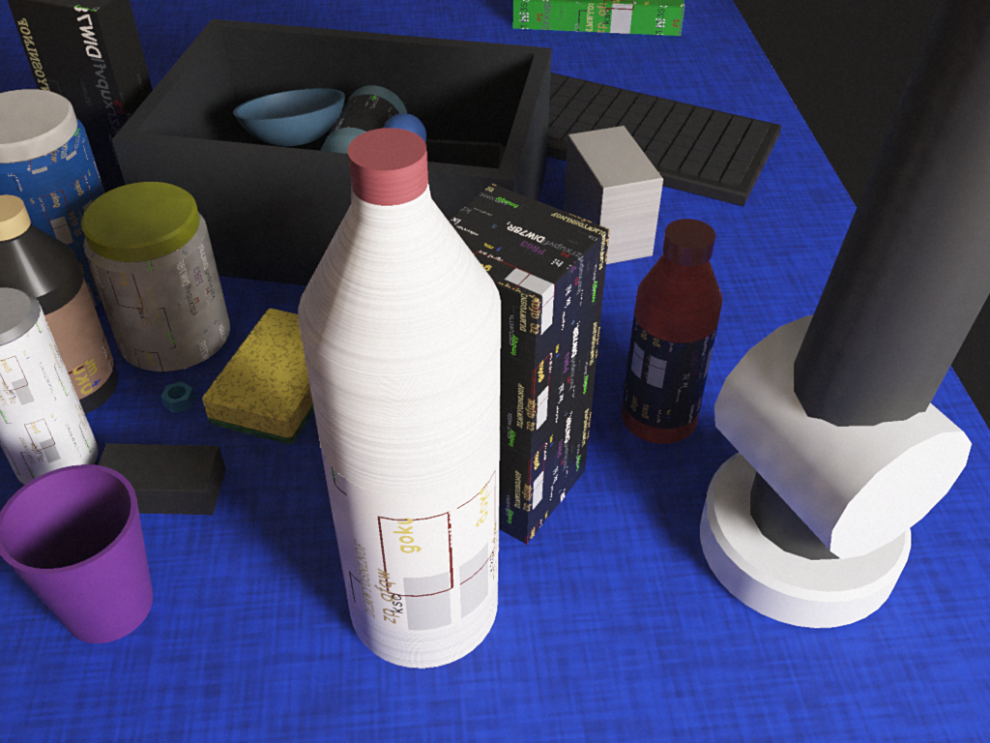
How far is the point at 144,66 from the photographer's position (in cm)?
83.3

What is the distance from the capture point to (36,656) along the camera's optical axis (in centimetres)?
57.7

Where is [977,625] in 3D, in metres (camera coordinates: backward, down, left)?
(-0.594, 0.149, -0.283)

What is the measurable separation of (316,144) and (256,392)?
0.34 m

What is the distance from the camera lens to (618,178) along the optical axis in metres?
0.79

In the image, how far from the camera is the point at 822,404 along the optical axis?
1.691ft

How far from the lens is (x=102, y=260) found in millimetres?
674

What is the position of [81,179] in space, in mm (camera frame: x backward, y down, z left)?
(-725, -138, 296)

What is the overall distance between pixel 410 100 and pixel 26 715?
0.58 metres

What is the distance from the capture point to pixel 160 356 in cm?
72.4

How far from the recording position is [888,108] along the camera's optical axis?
96.61 inches

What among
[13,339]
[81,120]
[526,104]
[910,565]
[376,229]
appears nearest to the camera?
[376,229]

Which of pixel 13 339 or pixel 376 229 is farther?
pixel 13 339

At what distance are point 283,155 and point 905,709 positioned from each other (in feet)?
1.77

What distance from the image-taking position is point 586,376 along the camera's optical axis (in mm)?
600

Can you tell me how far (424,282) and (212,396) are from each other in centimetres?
33.3

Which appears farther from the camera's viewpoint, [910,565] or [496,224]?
[910,565]
